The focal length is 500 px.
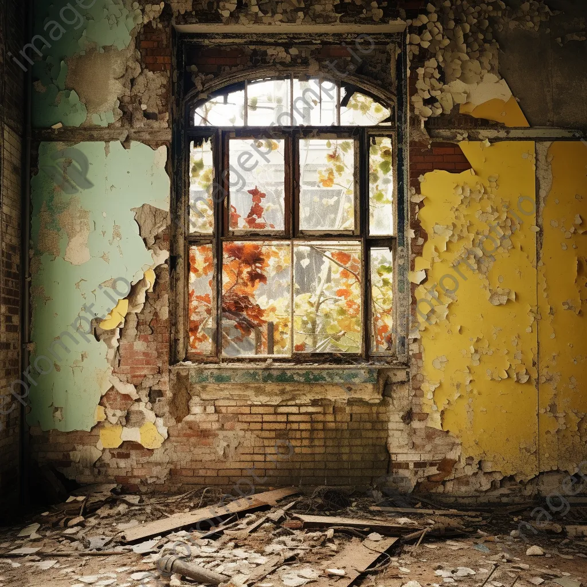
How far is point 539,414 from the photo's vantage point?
12.1 feet

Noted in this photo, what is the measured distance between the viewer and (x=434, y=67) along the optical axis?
3.79 metres

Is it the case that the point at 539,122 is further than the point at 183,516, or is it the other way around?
the point at 539,122

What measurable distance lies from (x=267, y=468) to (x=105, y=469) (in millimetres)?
1213

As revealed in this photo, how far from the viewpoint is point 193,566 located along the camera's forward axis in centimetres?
254

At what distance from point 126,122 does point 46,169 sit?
2.29 feet

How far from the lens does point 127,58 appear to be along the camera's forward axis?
12.4ft

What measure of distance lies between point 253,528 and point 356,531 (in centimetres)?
64

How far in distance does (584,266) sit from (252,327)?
8.46ft

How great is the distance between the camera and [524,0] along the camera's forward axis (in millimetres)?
3824

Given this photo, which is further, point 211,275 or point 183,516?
point 211,275

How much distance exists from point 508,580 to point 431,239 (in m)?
2.25

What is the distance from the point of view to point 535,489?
3.68 meters

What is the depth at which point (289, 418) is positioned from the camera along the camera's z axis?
375 centimetres

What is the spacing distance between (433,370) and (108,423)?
247 cm

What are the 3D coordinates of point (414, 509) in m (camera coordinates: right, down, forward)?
(0.84, 1.49, 3.42)

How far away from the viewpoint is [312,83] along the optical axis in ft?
13.1

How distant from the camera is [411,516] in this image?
3.34 m

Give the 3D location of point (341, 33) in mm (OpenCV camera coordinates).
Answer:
(381, -2069, 3945)

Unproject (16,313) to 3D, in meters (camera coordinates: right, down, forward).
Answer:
(-2.02, 0.15, 3.62)
